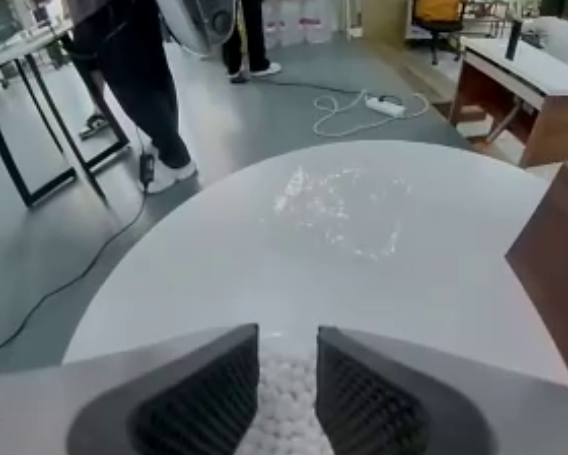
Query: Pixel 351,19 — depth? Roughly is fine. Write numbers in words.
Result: one hundred twenty-one inches
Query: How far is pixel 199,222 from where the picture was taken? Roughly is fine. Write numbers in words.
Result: eleven inches
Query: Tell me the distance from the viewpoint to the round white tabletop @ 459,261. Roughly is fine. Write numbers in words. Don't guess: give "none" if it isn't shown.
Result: nine inches
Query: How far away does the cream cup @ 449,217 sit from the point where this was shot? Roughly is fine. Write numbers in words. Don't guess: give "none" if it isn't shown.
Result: none
